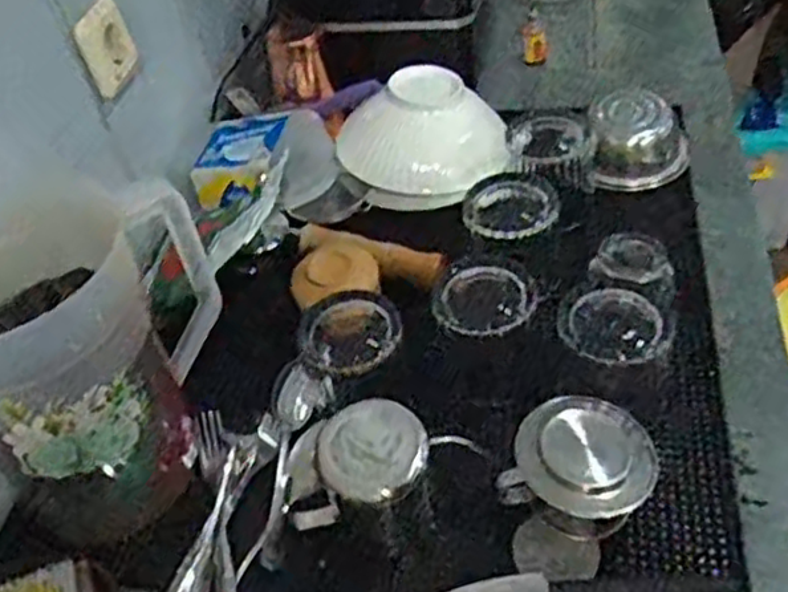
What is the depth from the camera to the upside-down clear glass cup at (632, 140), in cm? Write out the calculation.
Edge pixels: (638, 87), (638, 192)
True span across the view ≈ 10.7 cm
Apparent span = 192 - 87 = 105 px
Focal length ≈ 820 px
Depth = focal length × true span / apparent span = 820 × 10.7 / 105 = 83.6 cm
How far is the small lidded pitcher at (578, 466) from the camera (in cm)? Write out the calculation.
Edge pixels: (516, 431), (652, 495)
True span across the view ≈ 10.3 cm
Apparent span = √((652 - 516)² + (495 - 431)²) = 150 px
Depth = focal length × true span / apparent span = 820 × 10.3 / 150 = 56.3 cm
